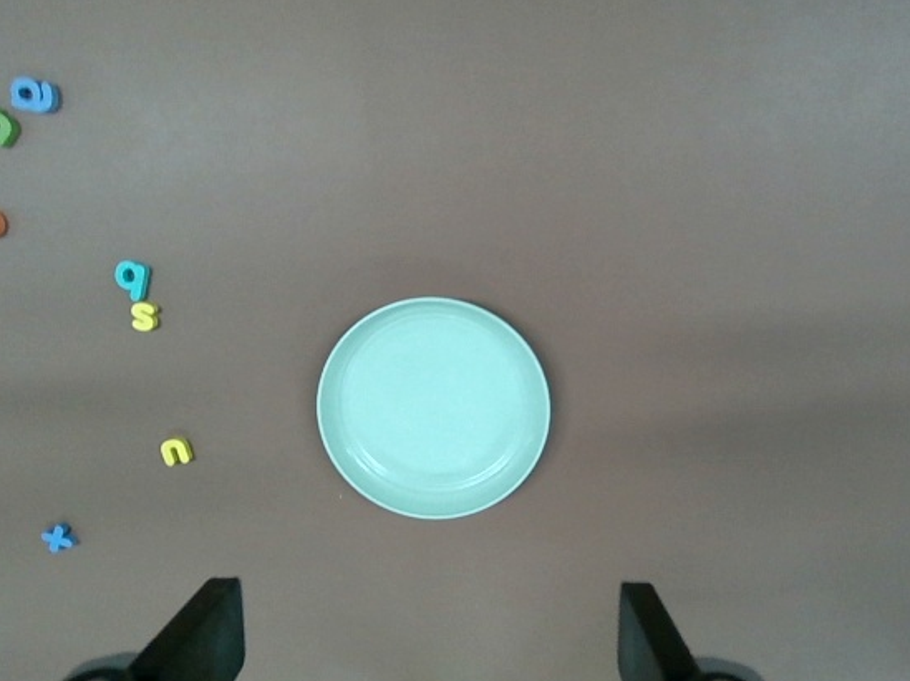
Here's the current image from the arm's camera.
Q: I'm about to grab the empty green plate. How wide is it? Reply in plain English.
A: 20 cm, roughly.
Q: The empty green plate is how far from the camera? Reply in plain English.
A: Its depth is about 57 cm.
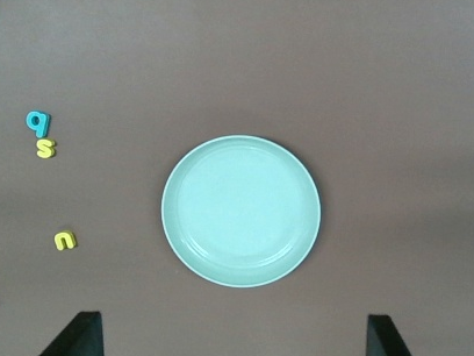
Q: I'm about to grab the green plate. How wide is it? Reply in plain English.
A: 20 cm, roughly.
Q: The green plate is how far from the camera? Reply in plain English.
A: Its depth is about 58 cm.
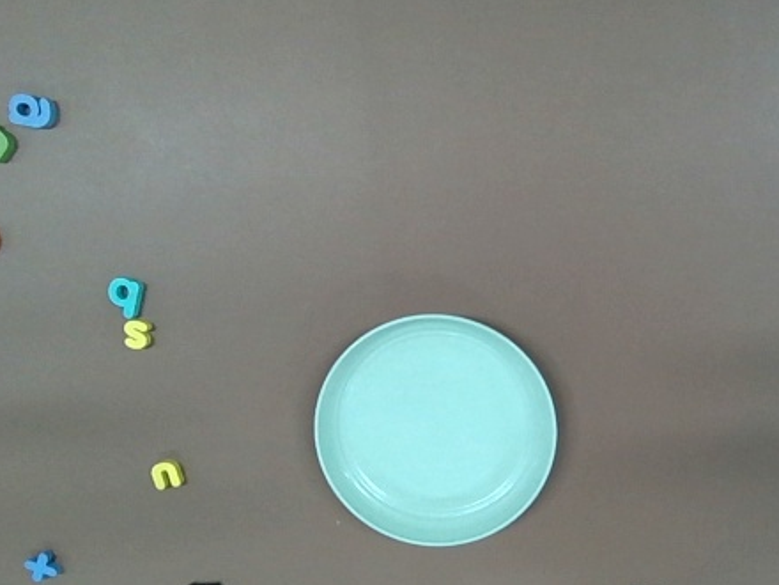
Q: The green plate is how far from the camera? Reply in plain English.
A: Its depth is about 58 cm.
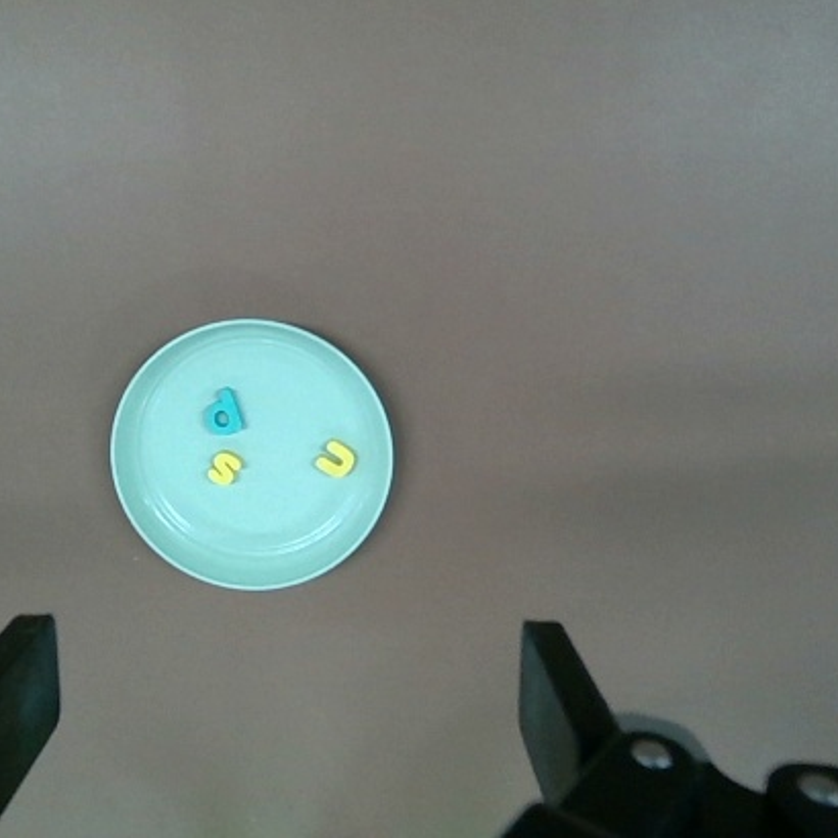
Q: The green plate is how far from the camera? Reply in plain English.
A: Its depth is about 59 cm.
